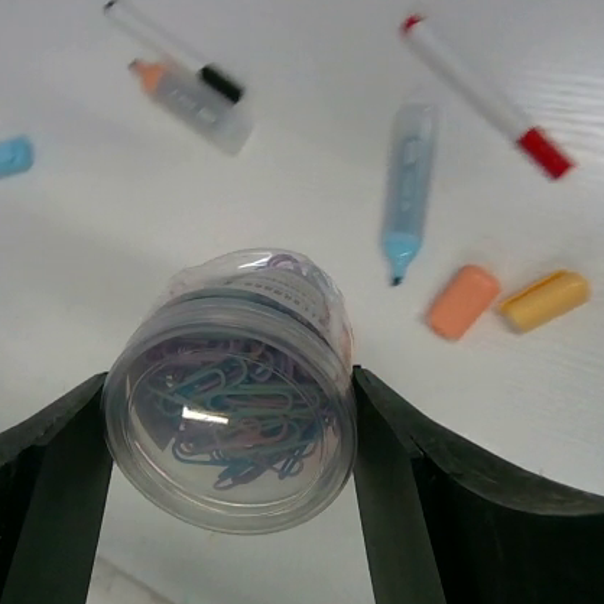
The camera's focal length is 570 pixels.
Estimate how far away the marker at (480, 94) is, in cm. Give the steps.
True size ≈ 12.3 cm
Edges: (405, 22), (563, 172)
Size in the image = √((563 - 405)² + (172 - 22)²) = 218 px
Distance = focal length · true size / size in the image = 570 · 12.3 / 218 = 32.2 cm
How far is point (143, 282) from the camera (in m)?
0.413
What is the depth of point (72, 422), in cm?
11.0
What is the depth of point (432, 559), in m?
0.079
